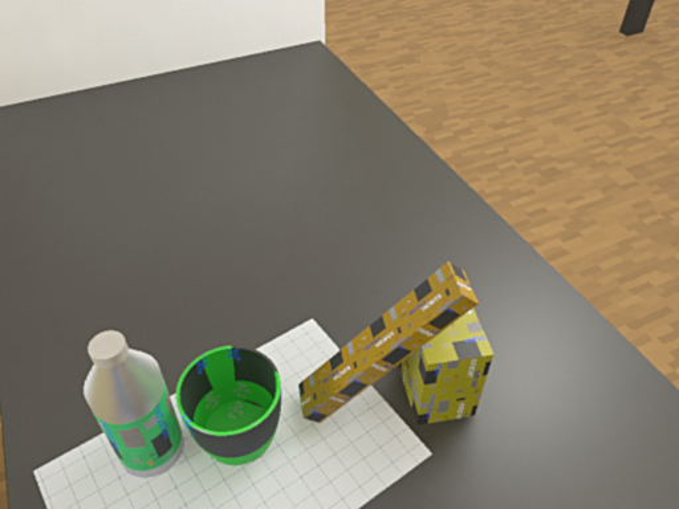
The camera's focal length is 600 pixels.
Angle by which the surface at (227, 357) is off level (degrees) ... 88°
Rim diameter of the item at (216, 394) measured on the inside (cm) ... 9.5 centimeters
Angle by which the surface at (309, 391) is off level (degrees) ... 48°
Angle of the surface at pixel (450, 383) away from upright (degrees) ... 0°
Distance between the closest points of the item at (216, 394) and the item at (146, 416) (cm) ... 0.7 centimeters
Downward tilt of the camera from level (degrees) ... 44°
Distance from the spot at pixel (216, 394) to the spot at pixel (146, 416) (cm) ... 11.6 centimeters
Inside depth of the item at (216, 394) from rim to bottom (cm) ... 8.0 centimeters
